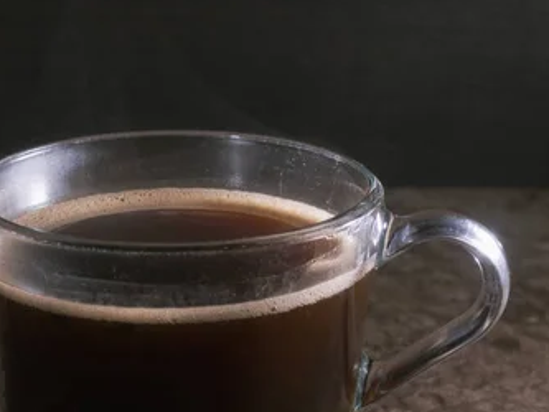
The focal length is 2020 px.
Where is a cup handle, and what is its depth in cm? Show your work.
Position in the image: (452, 330)
Endpoints: (360, 409), (475, 221)
Apparent span = sqrt((475 - 360)^2 + (409 - 221)^2) = 220 px
True span ≈ 5.0 cm
Depth = focal length * true span / apparent span = 2020 * 5.0 / 220 = 45.9 cm
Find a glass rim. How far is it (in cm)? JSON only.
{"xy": [175, 248], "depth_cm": 41.9}
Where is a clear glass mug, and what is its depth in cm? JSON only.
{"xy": [193, 320], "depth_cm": 42.0}
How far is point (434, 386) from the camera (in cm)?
55.1
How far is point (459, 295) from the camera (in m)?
0.629
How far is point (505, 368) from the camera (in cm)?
56.4
